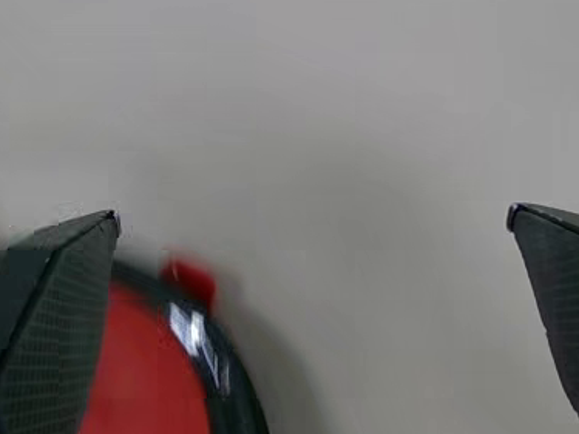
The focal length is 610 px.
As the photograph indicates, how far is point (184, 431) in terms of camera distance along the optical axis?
0.656 ft

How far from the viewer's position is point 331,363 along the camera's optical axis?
221 mm

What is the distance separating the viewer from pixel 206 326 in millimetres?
214

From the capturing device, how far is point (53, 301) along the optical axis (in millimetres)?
73

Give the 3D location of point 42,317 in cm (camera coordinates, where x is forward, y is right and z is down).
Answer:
(7.0, -2.9, 1.2)

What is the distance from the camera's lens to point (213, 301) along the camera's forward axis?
23.9 centimetres

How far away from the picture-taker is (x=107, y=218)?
99mm

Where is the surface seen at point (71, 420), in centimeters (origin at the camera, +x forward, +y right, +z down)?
(7.9, -2.8, 2.6)

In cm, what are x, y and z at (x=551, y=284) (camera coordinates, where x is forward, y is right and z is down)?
(9.7, 4.0, 1.0)

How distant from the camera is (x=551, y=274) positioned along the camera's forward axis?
9.6cm

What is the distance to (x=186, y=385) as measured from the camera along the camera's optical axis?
8.09 inches

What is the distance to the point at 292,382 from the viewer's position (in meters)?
0.22
